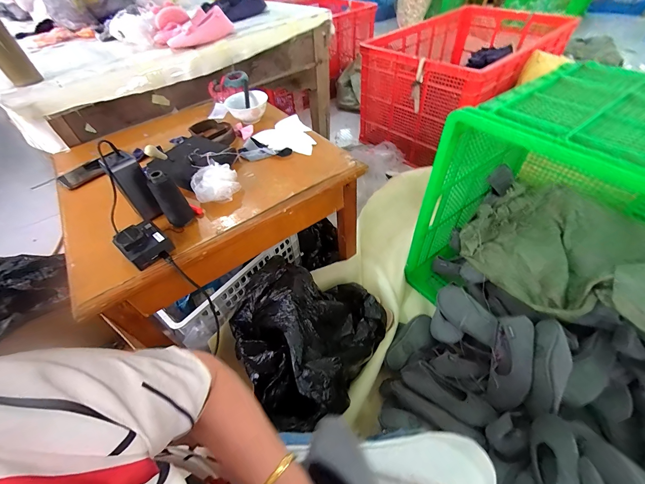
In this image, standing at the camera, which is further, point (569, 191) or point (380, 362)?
point (569, 191)

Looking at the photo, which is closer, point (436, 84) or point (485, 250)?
point (485, 250)

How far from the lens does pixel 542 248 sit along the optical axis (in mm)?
873

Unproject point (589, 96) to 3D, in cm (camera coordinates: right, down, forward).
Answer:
(62.5, -34.1, 66.6)

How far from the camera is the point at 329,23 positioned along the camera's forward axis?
1.079 meters

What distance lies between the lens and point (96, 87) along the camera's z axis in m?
0.815

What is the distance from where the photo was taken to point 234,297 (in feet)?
2.992

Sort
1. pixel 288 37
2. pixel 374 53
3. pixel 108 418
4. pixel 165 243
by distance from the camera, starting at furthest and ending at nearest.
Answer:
pixel 374 53, pixel 288 37, pixel 165 243, pixel 108 418

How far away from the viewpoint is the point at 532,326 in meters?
0.744

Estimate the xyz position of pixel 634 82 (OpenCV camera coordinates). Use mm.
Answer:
(776, -396, 707)

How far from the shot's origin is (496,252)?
2.969ft

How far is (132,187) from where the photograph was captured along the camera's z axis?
21.81 inches

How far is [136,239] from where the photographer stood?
498mm

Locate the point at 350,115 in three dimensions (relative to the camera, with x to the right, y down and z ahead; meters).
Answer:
(0.203, -0.929, 2.090)

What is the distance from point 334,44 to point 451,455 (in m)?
2.230

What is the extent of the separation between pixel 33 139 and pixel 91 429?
1.042 metres

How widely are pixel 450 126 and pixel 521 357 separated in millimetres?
600

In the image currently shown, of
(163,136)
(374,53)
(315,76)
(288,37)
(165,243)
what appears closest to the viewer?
(165,243)

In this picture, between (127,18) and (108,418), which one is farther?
(127,18)

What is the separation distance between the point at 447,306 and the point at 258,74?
1063 mm

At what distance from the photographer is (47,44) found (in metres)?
1.087

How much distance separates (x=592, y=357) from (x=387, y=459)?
68.0 cm

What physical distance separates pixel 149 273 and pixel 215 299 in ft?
1.148
